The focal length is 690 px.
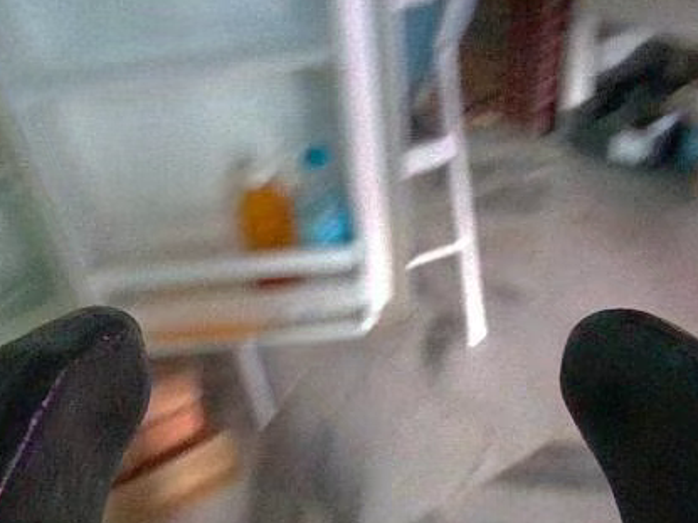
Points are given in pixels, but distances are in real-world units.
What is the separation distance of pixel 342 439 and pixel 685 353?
100.7 cm

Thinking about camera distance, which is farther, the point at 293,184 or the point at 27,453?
the point at 293,184

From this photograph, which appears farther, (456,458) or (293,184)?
(456,458)

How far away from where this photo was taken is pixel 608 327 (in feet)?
0.317

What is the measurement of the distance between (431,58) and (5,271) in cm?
68.8

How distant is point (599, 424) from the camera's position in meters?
0.096

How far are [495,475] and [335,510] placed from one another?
0.771ft

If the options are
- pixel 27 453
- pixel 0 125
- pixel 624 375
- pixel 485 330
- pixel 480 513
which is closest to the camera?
pixel 27 453

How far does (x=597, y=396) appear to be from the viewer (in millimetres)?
96

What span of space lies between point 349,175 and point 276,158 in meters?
0.100

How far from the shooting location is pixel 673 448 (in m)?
0.079

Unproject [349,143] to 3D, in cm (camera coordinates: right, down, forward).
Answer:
(-0.1, -11.5, 68.7)

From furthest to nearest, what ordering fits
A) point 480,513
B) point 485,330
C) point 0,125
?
point 485,330 → point 480,513 → point 0,125

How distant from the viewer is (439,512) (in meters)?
0.939

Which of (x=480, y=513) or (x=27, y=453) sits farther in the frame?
(x=480, y=513)

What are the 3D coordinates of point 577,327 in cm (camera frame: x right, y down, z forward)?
(3.4, 1.0, 10.4)

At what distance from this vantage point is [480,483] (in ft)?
3.178

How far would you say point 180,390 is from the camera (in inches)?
36.76

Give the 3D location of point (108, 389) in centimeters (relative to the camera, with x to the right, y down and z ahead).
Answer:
(-3.1, 1.6, 8.5)

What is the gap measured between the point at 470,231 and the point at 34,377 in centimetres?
108.0

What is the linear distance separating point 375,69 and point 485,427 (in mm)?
617

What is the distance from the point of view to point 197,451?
956 mm

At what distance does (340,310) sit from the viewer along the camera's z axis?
30.76 inches
